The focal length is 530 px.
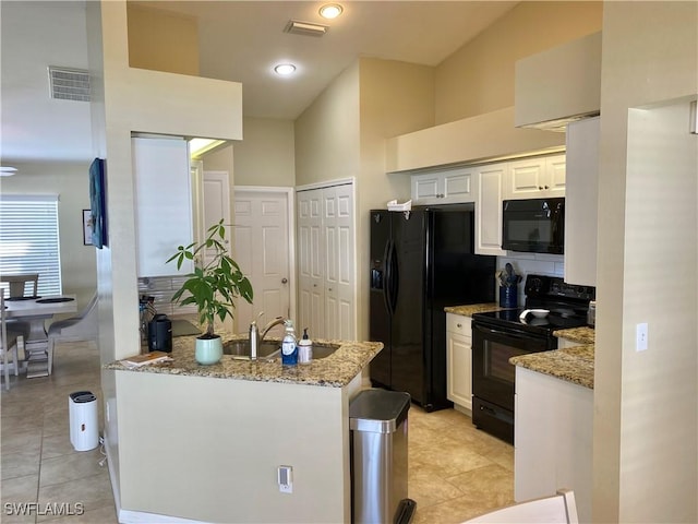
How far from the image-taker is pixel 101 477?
327 centimetres

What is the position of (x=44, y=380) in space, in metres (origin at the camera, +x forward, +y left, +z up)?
(5.49, 3.18, -1.24)

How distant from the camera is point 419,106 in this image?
4895 mm

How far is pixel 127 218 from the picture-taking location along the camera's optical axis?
2600 millimetres

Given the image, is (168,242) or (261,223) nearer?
(168,242)

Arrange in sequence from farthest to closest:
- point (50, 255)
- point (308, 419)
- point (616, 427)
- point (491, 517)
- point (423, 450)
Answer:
1. point (50, 255)
2. point (423, 450)
3. point (308, 419)
4. point (616, 427)
5. point (491, 517)

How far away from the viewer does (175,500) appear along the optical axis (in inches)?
103

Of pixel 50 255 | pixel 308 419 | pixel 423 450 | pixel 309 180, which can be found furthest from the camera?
pixel 50 255

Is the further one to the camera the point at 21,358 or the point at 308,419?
the point at 21,358

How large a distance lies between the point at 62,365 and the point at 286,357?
4769 mm

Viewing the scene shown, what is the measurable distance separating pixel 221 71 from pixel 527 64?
3046mm

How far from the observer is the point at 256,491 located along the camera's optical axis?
2482 mm

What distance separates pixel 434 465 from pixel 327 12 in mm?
3244

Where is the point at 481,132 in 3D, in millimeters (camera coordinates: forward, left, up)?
(3752, -946, 922)

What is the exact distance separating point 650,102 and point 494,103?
2537 mm

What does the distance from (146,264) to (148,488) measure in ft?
3.70

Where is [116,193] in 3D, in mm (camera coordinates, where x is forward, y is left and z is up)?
(2580, 1143, 334)

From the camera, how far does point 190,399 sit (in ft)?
8.35

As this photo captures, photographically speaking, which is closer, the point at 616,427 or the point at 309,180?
the point at 616,427

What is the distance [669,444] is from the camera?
2.15 metres

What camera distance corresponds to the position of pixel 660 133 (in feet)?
6.55

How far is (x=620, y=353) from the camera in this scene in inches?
77.9

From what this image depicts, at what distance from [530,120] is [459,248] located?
6.14ft
